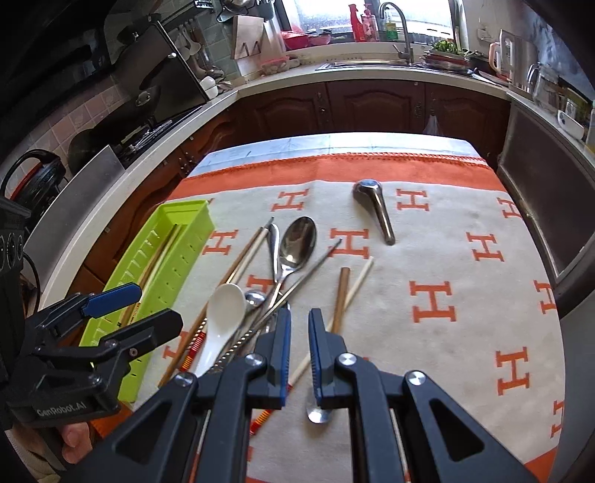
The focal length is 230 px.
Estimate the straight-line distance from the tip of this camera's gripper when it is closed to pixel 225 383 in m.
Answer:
0.070

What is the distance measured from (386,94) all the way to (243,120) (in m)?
0.572

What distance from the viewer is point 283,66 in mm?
838

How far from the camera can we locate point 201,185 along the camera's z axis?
1.394 feet

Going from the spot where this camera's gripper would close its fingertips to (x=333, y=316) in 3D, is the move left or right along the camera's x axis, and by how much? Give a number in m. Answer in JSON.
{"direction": "right", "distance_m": 0.032}

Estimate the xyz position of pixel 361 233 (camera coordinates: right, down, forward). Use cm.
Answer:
(7.4, -2.7, 26.0)

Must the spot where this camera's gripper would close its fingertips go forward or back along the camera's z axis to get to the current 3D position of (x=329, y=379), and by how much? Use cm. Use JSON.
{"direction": "back", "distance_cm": 5.6}

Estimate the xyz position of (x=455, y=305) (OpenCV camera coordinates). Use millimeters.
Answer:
(152, 49, 179)

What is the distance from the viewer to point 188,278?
27.6 centimetres

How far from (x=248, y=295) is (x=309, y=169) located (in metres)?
0.237

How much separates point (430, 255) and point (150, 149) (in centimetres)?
64.4

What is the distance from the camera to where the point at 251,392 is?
0.066 meters

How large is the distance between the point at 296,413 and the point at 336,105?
2.914 feet

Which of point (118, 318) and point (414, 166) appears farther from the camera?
point (414, 166)

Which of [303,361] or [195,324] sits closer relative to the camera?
[303,361]

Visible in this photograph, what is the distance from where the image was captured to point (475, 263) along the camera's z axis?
197 millimetres

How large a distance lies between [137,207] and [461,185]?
2.128 feet

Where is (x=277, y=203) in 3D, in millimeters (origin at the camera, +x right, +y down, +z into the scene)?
(-31, -77, 327)

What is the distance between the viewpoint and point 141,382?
0.192 metres

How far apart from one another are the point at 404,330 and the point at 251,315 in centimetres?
14.8

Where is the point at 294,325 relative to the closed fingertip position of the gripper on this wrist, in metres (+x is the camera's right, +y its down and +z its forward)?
(-0.005, 0.029, 0.079)

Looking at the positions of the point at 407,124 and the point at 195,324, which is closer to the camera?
the point at 195,324

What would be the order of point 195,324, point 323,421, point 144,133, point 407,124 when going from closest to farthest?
1. point 323,421
2. point 195,324
3. point 144,133
4. point 407,124

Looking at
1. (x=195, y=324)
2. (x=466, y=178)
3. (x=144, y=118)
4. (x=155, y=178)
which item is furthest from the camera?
(x=144, y=118)

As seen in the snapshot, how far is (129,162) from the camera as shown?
434 millimetres

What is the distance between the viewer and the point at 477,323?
6.33 inches

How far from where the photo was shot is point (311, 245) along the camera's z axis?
0.807 feet
